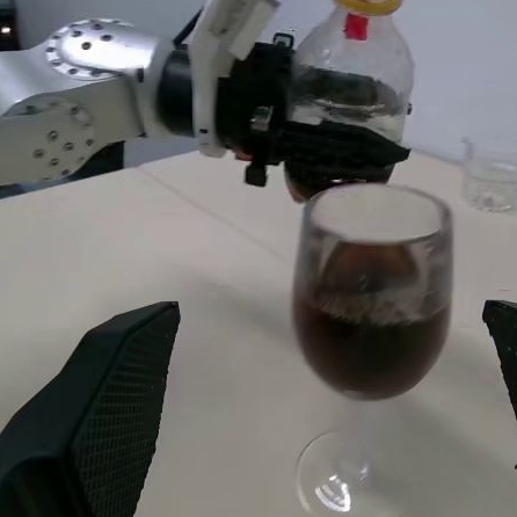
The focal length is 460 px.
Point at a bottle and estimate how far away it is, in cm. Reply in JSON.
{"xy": [352, 66], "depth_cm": 22.6}
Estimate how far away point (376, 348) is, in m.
0.18
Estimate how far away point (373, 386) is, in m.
0.19
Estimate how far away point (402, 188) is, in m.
0.20
